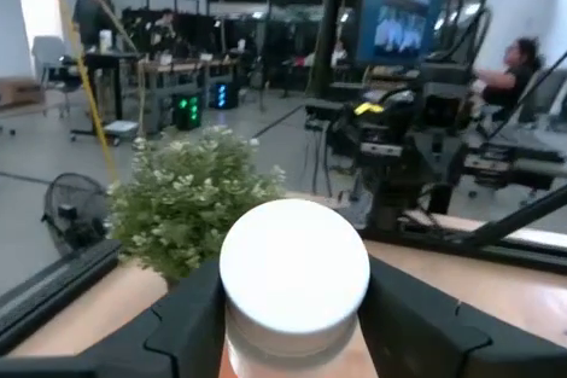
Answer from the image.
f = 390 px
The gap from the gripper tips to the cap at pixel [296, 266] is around 0.9 inches.
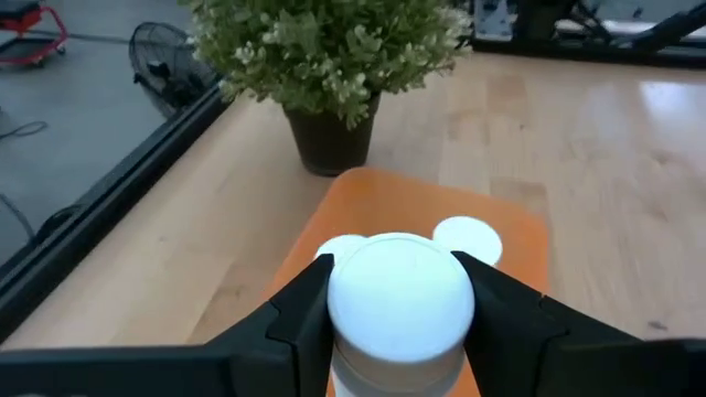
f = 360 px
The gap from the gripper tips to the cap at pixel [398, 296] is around 0.9 inches.
